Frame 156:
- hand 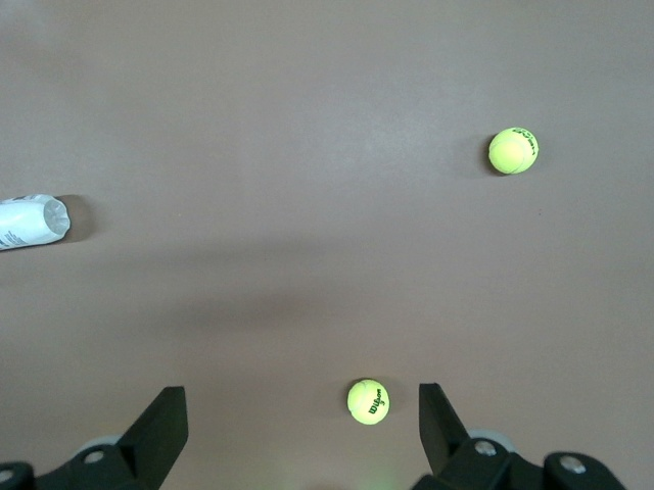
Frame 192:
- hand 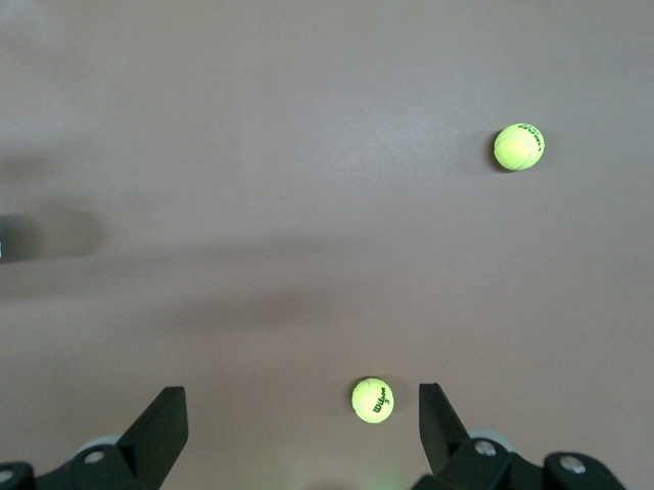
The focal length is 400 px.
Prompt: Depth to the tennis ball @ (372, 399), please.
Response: 617mm

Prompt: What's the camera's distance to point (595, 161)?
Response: 605mm

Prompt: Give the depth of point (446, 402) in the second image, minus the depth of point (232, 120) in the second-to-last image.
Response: -471mm

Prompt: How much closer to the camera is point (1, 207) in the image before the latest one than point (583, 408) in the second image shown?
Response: 107mm

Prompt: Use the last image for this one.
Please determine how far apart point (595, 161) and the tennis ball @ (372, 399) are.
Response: 506mm

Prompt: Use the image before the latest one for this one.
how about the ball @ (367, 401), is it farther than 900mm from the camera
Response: no

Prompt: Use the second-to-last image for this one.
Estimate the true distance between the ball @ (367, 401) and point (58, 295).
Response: 540mm

